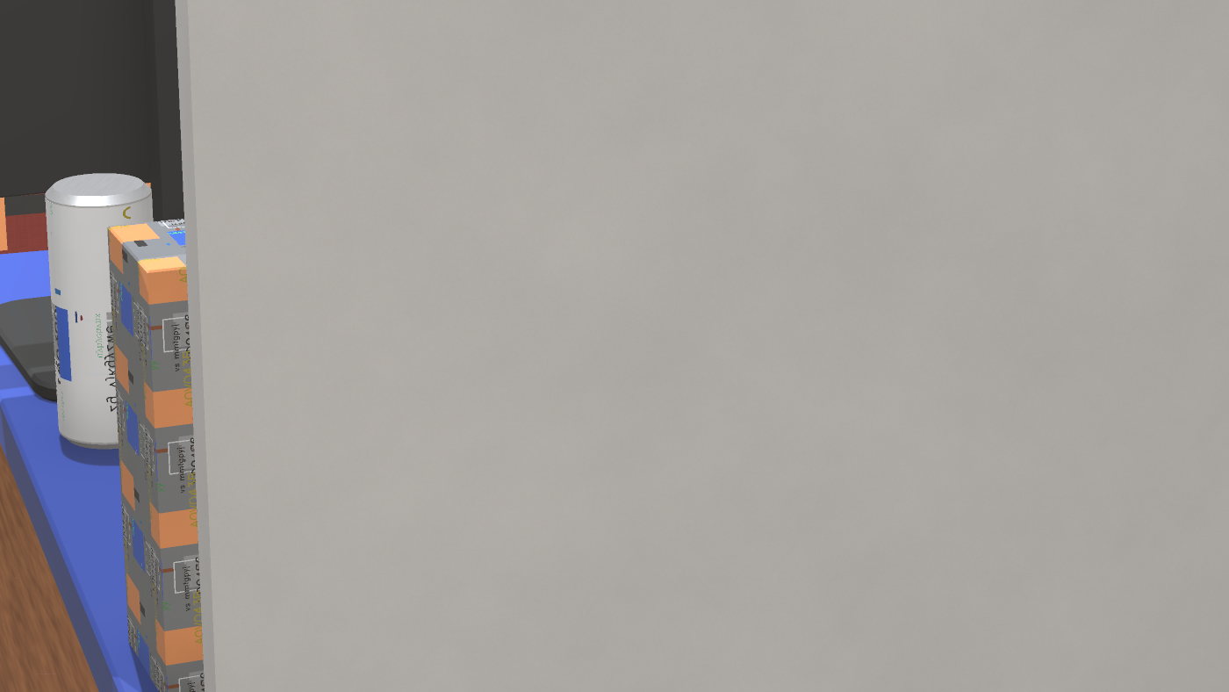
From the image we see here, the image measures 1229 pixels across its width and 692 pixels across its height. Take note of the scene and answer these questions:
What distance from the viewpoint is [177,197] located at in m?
1.55

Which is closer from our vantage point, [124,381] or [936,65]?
[936,65]

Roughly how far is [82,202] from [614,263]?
1.904ft

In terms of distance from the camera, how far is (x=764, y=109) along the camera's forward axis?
0.88 metres

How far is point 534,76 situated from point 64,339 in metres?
0.63

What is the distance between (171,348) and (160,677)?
146 millimetres

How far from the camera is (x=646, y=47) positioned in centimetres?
86.5

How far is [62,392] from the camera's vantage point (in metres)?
1.44

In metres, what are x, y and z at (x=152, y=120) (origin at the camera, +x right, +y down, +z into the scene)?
(-0.254, -0.124, 1.547)

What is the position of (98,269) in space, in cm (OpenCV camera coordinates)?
(-25.8, -3.8, 140.7)

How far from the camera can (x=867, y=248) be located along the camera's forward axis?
0.91 meters

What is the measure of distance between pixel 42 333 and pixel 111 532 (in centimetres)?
28.5

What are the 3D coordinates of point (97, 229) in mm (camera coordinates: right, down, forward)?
(-257, -58, 1401)

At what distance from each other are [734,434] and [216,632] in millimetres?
178

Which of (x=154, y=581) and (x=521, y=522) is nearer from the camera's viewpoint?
(x=521, y=522)

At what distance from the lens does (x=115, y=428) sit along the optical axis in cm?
143.5

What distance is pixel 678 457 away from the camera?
0.91 metres

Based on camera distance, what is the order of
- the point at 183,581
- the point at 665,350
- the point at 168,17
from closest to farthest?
the point at 665,350, the point at 183,581, the point at 168,17

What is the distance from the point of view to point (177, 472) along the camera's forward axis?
3.693 ft

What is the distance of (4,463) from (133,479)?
7.501 ft

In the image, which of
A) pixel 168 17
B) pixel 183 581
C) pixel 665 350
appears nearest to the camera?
pixel 665 350

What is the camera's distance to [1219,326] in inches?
38.01
